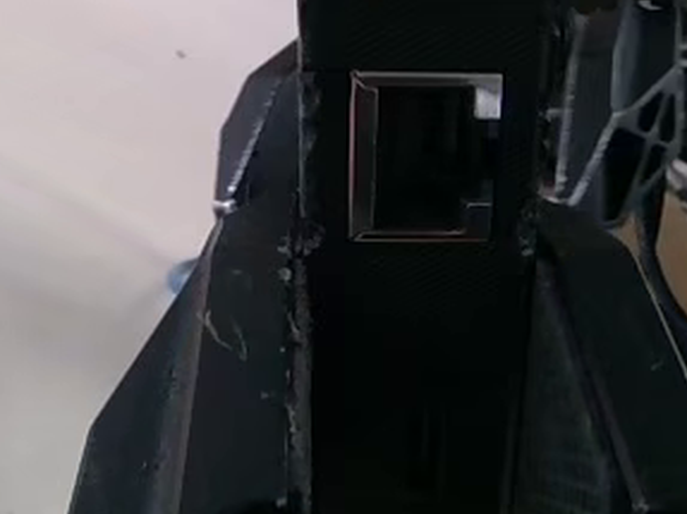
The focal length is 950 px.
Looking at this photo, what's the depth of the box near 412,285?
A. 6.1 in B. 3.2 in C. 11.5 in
B.
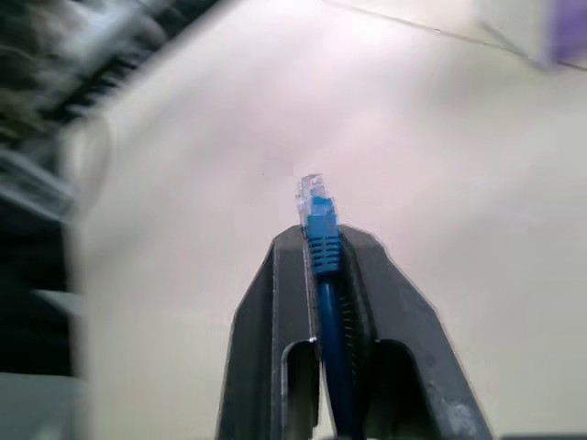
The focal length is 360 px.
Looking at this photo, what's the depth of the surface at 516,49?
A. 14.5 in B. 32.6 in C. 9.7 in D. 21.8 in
C.
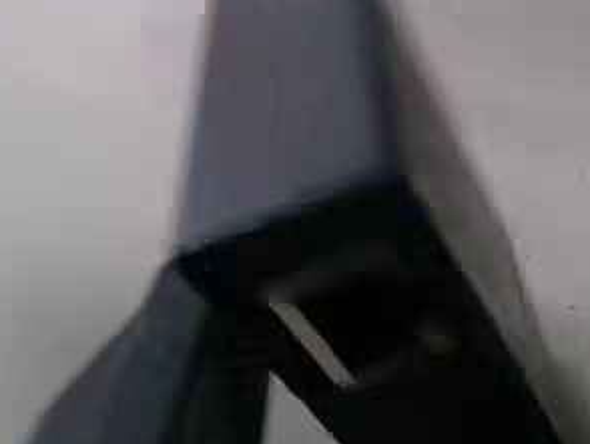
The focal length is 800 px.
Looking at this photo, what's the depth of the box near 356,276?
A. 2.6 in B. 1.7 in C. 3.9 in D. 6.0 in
A.
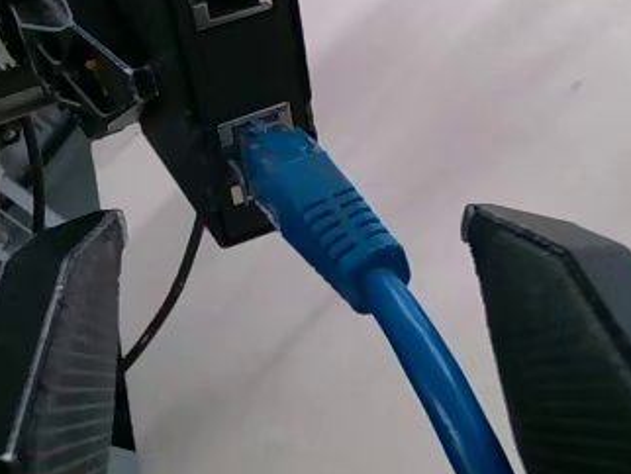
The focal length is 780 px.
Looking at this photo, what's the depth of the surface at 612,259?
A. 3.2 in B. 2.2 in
A.
